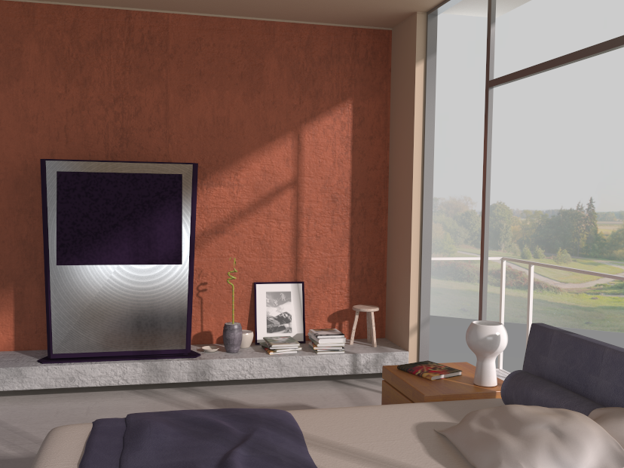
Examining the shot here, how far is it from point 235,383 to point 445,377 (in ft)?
7.75

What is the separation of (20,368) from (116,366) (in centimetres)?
70

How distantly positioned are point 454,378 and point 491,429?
1.24m

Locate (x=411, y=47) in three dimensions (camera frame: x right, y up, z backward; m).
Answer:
(0.85, 1.59, -5.74)

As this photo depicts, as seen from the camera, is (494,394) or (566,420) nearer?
(566,420)

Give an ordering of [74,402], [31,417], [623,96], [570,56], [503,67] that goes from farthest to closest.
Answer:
[503,67], [623,96], [74,402], [31,417], [570,56]

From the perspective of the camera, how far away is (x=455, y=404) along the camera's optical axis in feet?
10.8

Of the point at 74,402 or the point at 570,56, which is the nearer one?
the point at 570,56

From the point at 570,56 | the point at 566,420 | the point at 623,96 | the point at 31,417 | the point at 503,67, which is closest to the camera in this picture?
the point at 566,420

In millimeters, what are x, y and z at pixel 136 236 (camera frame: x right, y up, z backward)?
(-1399, -18, -5315)

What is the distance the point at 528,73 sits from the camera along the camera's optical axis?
4.25 m

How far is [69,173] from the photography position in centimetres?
520

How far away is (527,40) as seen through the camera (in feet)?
70.2

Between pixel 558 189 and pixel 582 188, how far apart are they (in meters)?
0.70

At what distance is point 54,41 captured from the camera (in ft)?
18.0

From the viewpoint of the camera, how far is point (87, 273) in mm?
5220

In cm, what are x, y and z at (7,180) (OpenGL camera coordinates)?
(-250, 44, -545)

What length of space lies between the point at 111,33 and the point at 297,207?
7.11ft

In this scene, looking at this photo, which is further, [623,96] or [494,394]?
[623,96]

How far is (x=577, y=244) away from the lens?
21.0 meters

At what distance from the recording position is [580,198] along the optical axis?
2089 cm

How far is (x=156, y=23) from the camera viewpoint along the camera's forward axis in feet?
18.6

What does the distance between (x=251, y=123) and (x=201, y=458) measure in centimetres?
392
